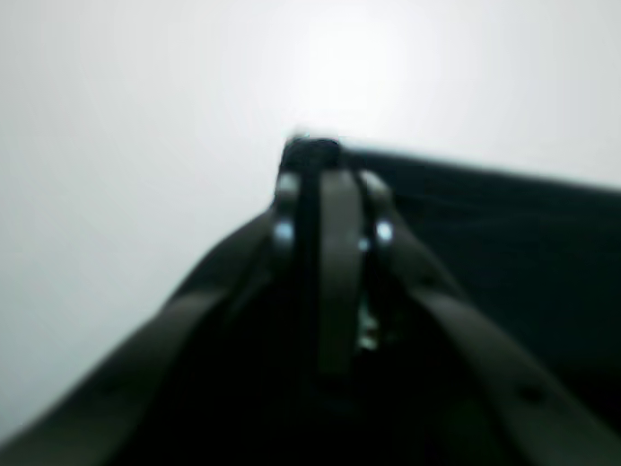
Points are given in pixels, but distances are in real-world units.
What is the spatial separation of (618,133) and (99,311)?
20.3cm

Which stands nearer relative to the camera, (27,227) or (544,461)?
(544,461)

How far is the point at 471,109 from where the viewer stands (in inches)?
7.20

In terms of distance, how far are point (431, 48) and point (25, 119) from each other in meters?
0.156

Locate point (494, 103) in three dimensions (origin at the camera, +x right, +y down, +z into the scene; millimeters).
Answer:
(70, -49, 183)

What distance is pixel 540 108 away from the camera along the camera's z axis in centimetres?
18.2

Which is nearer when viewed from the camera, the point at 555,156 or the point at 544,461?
the point at 544,461

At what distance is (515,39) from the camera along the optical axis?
18.5 cm

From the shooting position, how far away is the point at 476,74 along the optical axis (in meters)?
0.184

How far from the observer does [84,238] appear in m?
0.179

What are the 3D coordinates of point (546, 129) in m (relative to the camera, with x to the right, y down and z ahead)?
(0.088, -0.039, 0.181)

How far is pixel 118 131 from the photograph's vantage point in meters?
0.184

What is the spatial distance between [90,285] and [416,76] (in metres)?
0.144

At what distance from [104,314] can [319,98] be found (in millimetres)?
112

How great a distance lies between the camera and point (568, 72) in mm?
183

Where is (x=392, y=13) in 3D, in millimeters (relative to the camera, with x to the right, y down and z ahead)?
(32, -84, 187)

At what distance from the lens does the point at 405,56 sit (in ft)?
0.609

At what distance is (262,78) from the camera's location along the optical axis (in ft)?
0.608

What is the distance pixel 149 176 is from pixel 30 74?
0.062m
